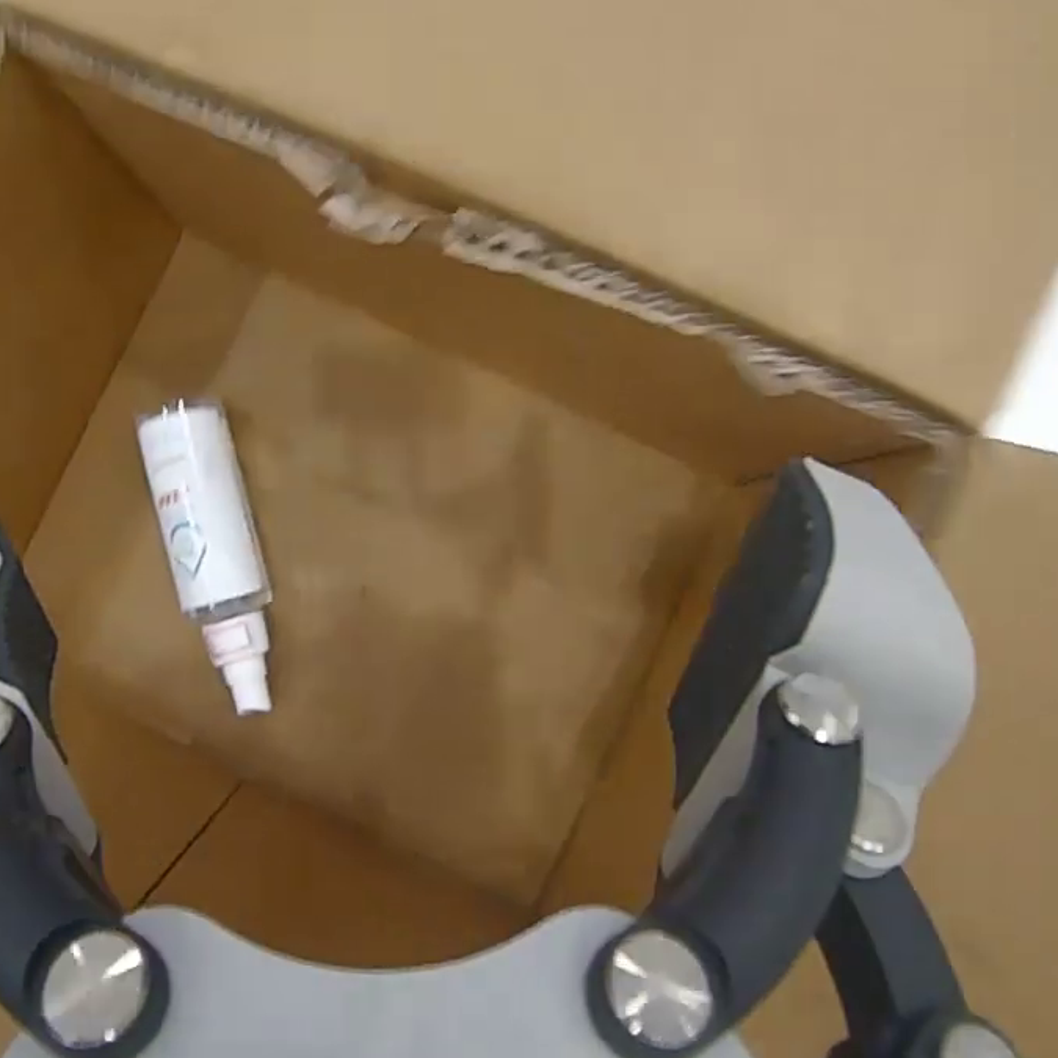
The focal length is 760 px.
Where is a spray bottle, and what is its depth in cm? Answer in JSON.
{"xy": [204, 530], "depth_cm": 31.5}
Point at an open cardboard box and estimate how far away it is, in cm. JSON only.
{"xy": [530, 5], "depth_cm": 20.5}
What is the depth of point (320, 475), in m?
0.353
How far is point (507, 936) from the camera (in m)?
0.302
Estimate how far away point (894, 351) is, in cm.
19.6
